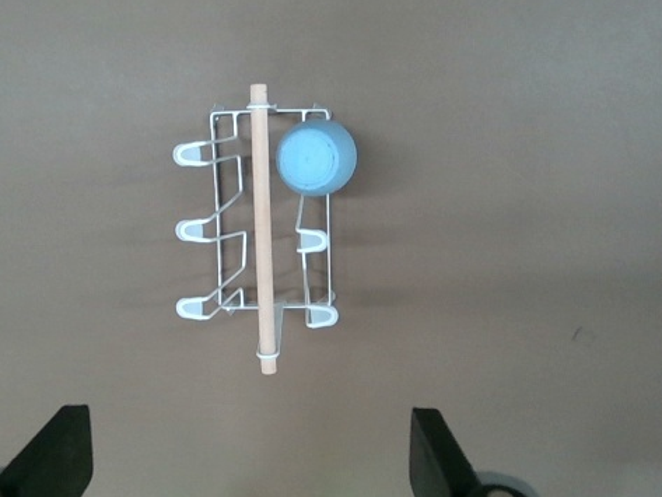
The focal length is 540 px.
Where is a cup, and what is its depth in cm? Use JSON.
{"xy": [315, 157], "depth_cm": 45.9}
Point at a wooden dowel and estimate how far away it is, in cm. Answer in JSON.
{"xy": [265, 230], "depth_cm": 46.0}
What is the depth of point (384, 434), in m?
0.678
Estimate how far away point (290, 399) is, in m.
0.674
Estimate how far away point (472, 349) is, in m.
0.654
